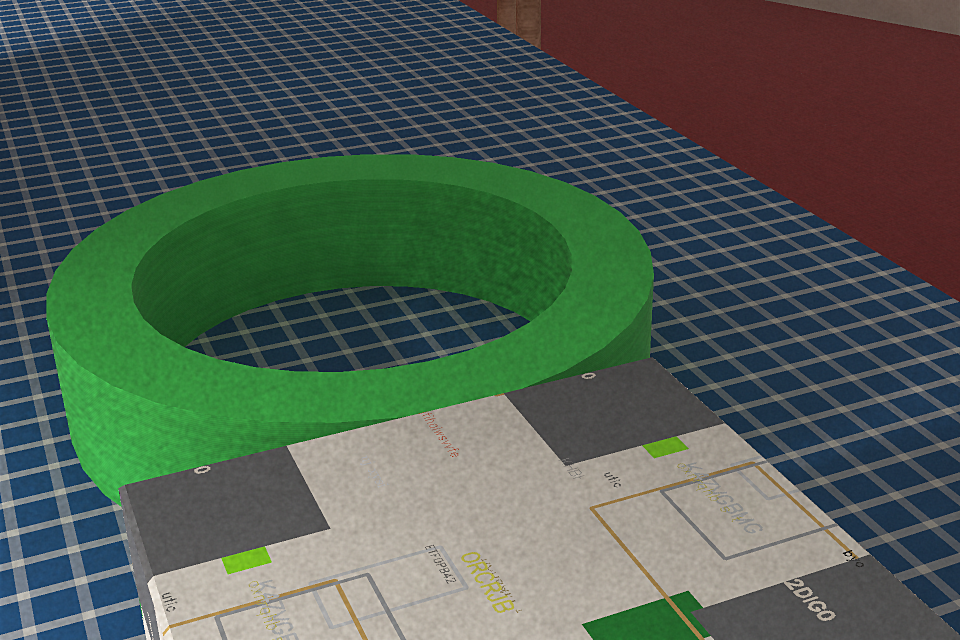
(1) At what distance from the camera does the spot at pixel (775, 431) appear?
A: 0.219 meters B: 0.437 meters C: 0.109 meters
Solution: A
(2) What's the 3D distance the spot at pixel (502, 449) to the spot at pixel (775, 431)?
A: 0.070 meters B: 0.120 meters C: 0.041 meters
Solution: A
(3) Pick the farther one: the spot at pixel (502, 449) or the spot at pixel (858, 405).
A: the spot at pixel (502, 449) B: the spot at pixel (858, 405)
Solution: B
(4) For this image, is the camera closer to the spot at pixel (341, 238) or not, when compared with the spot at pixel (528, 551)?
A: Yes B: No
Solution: B
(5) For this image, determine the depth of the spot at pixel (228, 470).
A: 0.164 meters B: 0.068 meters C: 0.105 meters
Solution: A
